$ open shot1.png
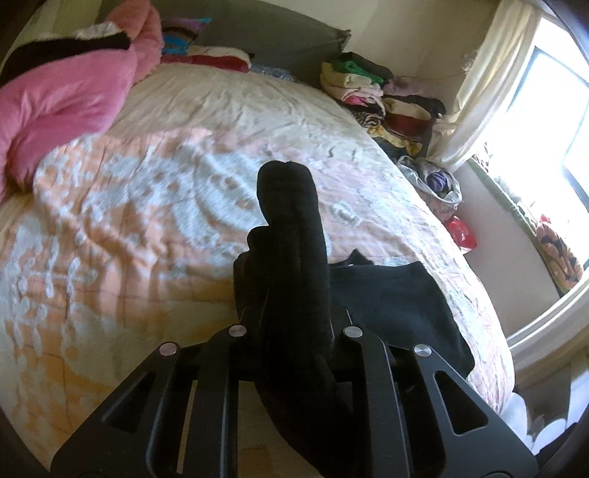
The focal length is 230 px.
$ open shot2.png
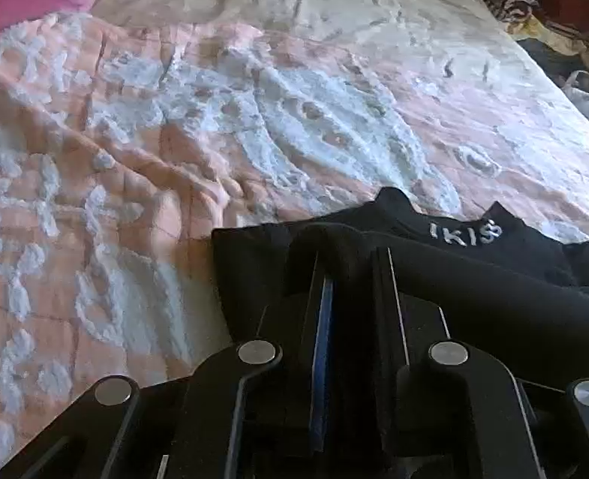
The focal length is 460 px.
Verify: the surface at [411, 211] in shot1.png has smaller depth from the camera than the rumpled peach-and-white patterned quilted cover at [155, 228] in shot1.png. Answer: No.
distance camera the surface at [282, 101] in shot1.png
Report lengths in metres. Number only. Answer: 0.852
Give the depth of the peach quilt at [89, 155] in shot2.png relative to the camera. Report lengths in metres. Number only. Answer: 0.327
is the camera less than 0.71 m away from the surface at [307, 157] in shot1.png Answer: Yes.
